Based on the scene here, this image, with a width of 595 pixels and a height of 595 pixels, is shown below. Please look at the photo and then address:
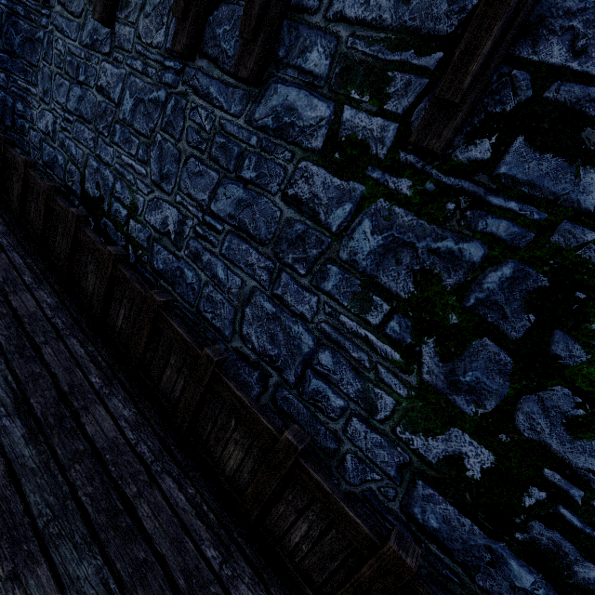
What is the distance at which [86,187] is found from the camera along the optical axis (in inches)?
169

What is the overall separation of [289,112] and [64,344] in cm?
340

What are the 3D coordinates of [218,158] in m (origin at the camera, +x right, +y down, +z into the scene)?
(-0.77, -1.35, 2.89)

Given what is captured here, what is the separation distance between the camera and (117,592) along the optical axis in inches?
75.2

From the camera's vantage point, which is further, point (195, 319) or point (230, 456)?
point (195, 319)

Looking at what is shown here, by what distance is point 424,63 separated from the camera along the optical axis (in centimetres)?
189

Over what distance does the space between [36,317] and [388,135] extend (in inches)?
164

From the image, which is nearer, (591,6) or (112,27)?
(591,6)

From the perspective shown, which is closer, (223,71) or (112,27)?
(223,71)

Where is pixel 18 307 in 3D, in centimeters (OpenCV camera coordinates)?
(-326, 11, 347)

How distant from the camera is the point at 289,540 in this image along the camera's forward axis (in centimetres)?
238

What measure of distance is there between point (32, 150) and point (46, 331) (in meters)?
3.98

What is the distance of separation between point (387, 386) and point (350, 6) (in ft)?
8.92

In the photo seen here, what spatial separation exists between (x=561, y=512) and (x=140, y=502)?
287 centimetres

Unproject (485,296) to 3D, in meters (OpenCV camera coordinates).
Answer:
(1.14, -0.01, 1.81)

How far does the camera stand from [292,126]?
7.97 feet

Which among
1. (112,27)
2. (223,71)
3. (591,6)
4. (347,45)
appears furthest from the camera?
(112,27)

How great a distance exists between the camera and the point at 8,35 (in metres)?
4.93

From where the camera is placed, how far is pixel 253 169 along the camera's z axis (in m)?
2.67

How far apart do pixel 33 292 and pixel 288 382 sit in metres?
3.57

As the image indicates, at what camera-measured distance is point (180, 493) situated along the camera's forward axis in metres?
2.57

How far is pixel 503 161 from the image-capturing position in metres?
1.71

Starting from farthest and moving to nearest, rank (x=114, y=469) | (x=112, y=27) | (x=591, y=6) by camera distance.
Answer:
(x=112, y=27)
(x=114, y=469)
(x=591, y=6)
